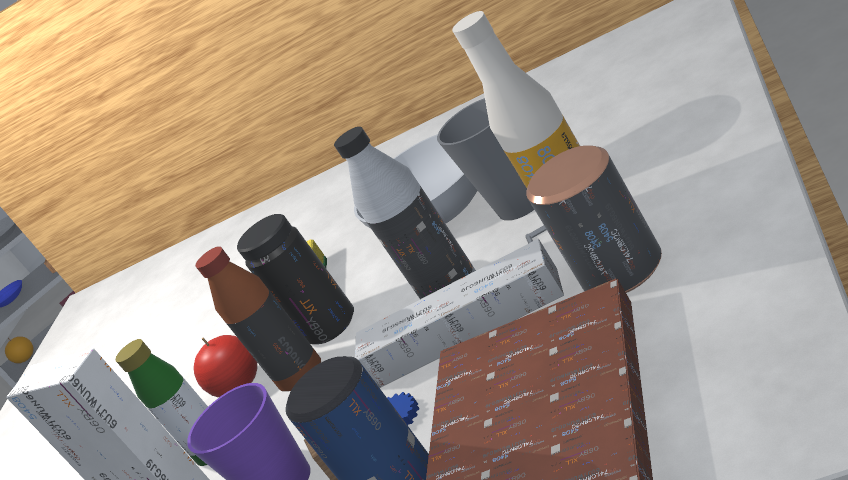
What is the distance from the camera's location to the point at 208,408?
0.98 metres

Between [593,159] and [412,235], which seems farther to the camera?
[412,235]

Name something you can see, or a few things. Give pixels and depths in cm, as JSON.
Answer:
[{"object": "jar", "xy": [296, 278], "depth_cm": 111.4}, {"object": "can", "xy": [594, 219], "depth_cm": 90.7}]

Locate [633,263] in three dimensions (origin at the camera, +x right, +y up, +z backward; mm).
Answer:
(170, -19, -930)

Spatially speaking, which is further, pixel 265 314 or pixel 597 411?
pixel 265 314

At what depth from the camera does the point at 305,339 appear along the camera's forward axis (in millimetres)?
1120

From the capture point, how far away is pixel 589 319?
896 mm

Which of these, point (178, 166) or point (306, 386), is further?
point (178, 166)

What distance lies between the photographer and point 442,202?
1.17m

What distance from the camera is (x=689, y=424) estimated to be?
78.3cm

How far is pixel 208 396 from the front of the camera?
119.9 centimetres

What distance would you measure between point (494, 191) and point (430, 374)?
216 mm

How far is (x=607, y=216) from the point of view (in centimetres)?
90.9

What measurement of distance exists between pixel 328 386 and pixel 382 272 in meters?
0.39

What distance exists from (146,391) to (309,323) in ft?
0.57

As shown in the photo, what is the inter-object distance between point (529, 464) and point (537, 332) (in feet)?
0.49

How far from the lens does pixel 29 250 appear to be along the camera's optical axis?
4.16 m

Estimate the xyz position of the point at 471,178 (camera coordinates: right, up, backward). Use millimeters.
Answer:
(47, 61, -1130)
